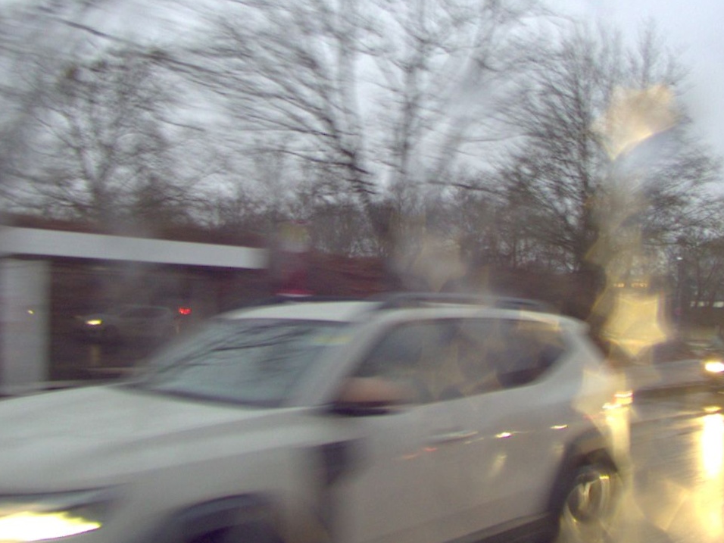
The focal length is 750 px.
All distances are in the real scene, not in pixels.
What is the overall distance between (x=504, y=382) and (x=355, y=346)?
1.01 m

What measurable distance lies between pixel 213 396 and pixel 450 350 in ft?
4.15

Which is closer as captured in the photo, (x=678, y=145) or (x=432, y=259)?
(x=432, y=259)

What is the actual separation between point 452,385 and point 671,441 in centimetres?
706

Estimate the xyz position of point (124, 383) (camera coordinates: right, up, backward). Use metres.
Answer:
(-1.29, -0.59, -3.98)

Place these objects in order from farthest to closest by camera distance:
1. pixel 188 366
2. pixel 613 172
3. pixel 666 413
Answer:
pixel 613 172 → pixel 666 413 → pixel 188 366

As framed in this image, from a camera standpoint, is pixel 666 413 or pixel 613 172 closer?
pixel 666 413

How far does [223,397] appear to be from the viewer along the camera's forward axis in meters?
3.29

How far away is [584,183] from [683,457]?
21.9 meters

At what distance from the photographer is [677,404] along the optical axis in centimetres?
1486

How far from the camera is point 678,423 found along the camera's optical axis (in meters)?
11.8

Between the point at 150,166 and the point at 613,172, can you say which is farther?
the point at 150,166

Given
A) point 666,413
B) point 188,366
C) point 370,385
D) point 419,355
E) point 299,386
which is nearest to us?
point 299,386

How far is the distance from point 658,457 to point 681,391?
10583 mm

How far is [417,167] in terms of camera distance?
20391mm

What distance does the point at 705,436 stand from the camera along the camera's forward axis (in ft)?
34.3

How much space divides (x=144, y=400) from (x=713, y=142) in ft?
107

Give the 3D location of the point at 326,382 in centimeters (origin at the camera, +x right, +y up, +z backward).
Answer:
(-17, -48, -334)

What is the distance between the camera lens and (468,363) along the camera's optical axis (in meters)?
4.01

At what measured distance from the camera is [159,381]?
4.16 metres

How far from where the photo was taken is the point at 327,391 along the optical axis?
327 cm

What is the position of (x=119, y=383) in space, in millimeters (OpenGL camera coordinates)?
(-1326, -590, -3983)

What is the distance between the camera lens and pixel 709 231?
3132 cm
